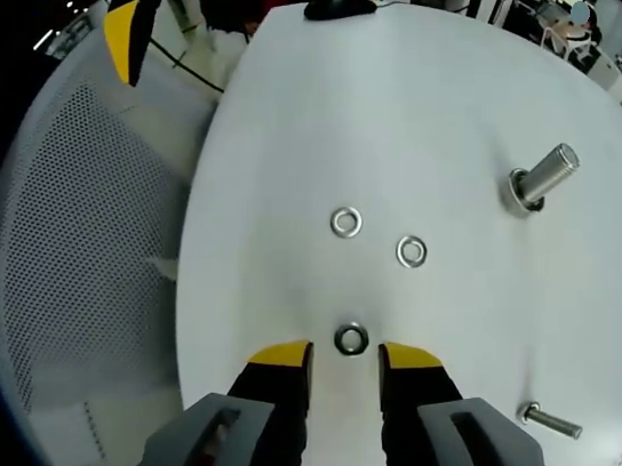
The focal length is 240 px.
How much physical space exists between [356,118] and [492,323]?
171mm

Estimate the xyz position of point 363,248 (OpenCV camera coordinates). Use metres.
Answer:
(0.029, 0.009, 0.136)

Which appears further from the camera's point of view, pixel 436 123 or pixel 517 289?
pixel 436 123

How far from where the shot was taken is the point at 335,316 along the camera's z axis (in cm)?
12.6

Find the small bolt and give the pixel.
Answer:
[550, 420]

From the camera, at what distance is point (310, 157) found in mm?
160

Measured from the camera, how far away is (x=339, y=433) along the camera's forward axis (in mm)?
104

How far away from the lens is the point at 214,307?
0.449 feet

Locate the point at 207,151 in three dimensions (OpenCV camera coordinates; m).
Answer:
(-0.085, -0.066, 0.177)

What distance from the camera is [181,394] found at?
123 mm

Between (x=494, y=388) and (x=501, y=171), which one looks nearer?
(x=494, y=388)

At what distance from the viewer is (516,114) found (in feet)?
0.507

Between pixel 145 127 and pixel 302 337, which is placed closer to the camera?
pixel 302 337

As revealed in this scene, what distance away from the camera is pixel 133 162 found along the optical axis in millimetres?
140

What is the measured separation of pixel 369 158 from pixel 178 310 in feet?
0.535

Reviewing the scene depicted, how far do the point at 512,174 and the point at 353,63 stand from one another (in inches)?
6.83

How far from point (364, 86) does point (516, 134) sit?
14.7 centimetres

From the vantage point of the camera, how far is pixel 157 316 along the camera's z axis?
145mm
